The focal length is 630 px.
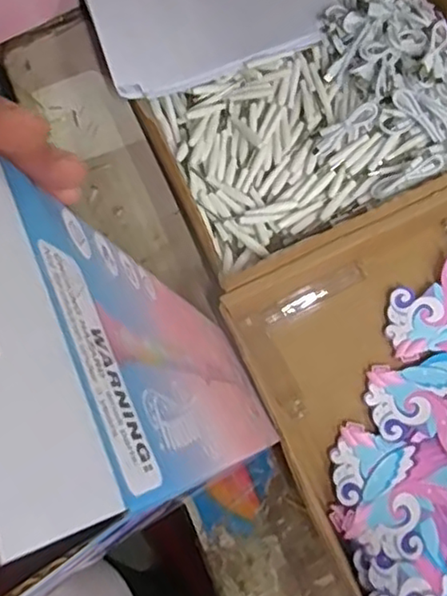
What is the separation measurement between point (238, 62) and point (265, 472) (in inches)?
15.40

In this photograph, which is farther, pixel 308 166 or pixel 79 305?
pixel 308 166

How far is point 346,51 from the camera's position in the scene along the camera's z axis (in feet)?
1.963

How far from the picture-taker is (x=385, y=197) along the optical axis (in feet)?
1.891

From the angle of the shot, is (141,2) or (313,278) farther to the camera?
(141,2)

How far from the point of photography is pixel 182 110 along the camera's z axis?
627mm

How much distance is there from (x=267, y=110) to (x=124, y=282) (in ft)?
1.337

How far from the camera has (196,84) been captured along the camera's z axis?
0.617 meters

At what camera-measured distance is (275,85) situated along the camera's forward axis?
0.626m

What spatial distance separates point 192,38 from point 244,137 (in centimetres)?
11.2

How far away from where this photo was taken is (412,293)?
0.575 meters

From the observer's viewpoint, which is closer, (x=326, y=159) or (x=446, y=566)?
(x=446, y=566)

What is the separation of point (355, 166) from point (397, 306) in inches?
5.66

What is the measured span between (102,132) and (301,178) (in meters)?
0.218

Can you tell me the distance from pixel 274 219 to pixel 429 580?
0.333 metres

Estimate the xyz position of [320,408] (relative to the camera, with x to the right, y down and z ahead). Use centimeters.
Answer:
(9.0, 9.9, 57.5)

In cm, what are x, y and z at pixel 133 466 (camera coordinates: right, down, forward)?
(-2.3, 4.5, 18.0)

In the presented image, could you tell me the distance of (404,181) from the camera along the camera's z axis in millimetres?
572

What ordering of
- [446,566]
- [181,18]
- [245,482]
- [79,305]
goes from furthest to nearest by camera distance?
1. [181,18]
2. [245,482]
3. [446,566]
4. [79,305]

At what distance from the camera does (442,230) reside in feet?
1.921

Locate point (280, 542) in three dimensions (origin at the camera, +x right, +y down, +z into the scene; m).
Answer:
(0.052, 0.208, 0.558)

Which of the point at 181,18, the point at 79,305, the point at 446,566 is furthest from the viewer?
the point at 181,18

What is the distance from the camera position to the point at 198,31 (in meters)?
0.625
